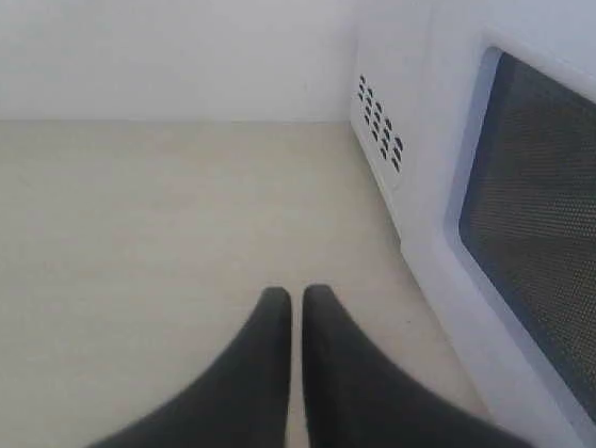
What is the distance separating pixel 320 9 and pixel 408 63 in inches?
8.55

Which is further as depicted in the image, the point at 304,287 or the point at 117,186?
the point at 117,186

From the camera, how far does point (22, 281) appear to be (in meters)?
0.40

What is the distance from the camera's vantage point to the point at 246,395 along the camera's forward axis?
0.236ft

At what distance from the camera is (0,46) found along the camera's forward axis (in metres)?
0.58

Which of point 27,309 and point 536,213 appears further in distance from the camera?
point 27,309

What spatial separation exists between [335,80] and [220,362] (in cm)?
60.0

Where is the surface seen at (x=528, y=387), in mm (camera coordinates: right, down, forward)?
(121, 86, 282)

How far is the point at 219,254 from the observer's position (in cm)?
43.9

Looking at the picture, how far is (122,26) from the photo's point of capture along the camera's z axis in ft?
1.90

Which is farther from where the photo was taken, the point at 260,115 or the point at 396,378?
the point at 260,115

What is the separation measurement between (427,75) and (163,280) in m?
0.25

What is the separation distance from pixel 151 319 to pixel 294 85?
37.3 centimetres

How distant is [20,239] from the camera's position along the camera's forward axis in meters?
0.44

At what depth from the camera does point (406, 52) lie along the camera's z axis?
428 millimetres

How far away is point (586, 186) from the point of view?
0.23 meters

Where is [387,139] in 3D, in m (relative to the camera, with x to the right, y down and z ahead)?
(0.081, -0.077, 0.471)

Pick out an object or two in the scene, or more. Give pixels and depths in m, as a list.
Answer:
- white wall [150, 34]: 0.588 m
